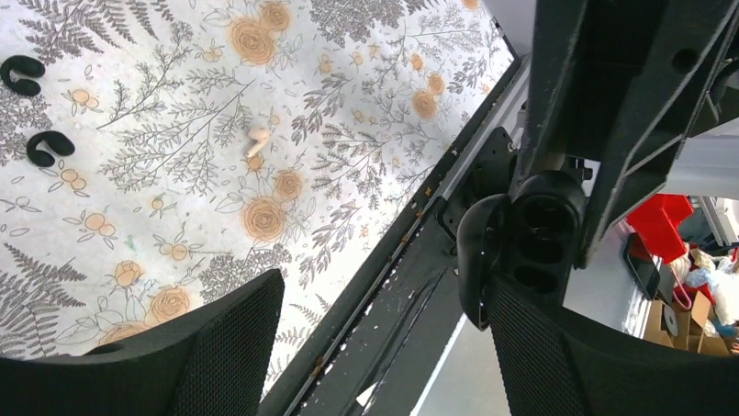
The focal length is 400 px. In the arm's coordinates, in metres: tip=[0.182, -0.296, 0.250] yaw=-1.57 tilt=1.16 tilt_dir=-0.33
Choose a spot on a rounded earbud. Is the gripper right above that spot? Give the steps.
Rounded earbud: pixel (61, 144)
Going straight down, the gripper lands at: (221, 284)
Error right in the image ≈ -0.119 m
Error up in the image ≈ 0.097 m
Image right, in the arm's axes = (cos(yaw), sin(yaw)) = (cos(-1.57), sin(-1.57)) = (0.001, -1.000)
Image up, in the arm's axes = (-sin(yaw), cos(yaw)) = (1.000, 0.001)
Move = error right * image right + error up * image up = -0.119 * (0.001, -1.000) + 0.097 * (1.000, 0.001) = (0.097, 0.119) m
Goal = tip + move = (0.182, -0.296) + (0.097, 0.119) = (0.279, -0.177) m
Length of the move = sqrt(0.097^2 + 0.119^2) = 0.154 m
Lined up (within 0.02 m)? 0.154 >= 0.02, so no
